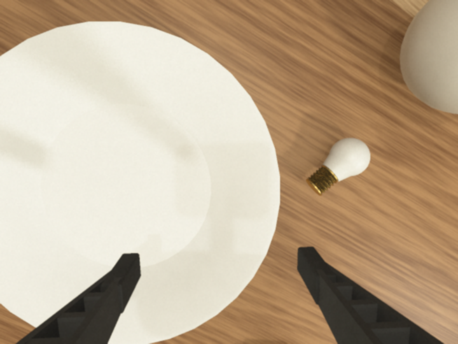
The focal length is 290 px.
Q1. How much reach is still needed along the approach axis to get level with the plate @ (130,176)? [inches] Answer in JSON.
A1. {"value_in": 2.0}

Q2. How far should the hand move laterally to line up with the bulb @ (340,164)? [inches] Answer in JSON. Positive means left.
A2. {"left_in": -2.8}

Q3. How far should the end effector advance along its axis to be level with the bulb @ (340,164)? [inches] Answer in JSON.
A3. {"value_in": 1.5}

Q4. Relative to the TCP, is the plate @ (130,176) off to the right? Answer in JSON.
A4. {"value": false}

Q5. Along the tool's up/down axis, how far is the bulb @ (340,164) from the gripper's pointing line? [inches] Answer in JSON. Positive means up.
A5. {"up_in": 1.6}

